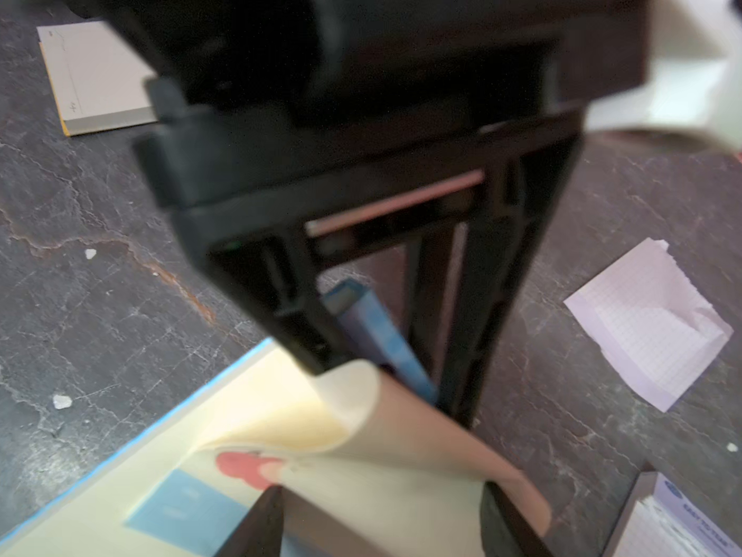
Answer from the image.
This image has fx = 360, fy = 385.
What's the distance between the gripper's fingertips and the lilac grid page at pixel <659, 331>?
26.4 centimeters.
